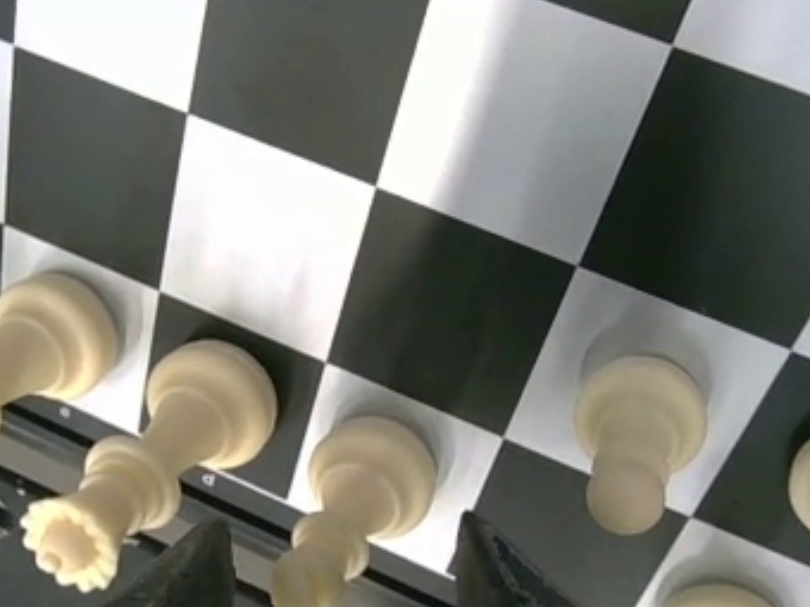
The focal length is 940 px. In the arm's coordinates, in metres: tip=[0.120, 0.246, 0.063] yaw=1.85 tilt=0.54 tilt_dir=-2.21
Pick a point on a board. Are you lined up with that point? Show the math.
Board: at (451, 120)
Going straight down, the gripper lands at: (376, 493)
Offset right in the image ≈ 0.007 m
Offset up in the image ≈ 0.060 m
Image right, in the arm's axes = (cos(yaw), sin(yaw)) = (cos(1.85), sin(1.85)) = (-0.276, 0.961)
Image up, in the arm's axes = (-sin(yaw), cos(yaw)) = (-0.961, -0.276)
Move = offset right × image right + offset up × image up = 0.007 × (-0.276, 0.961) + 0.060 × (-0.961, -0.276) = (-0.060, -0.010) m
Target = tip + move = (0.120, 0.246) + (-0.060, -0.010) = (0.060, 0.236) m
Length of the move = √((-0.060)² + (-0.010)²) = 0.061 m
Lined up (within 0.02 m)? 0.061 ≥ 0.02, so no
